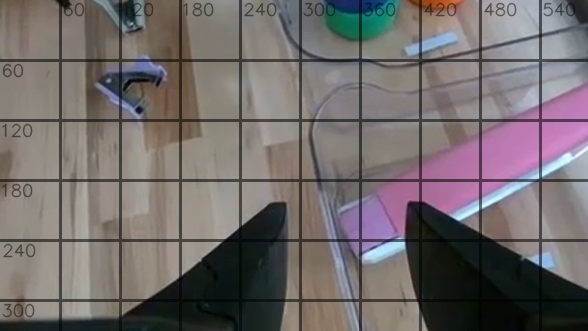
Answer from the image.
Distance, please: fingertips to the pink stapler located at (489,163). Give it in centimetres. 16.6 cm
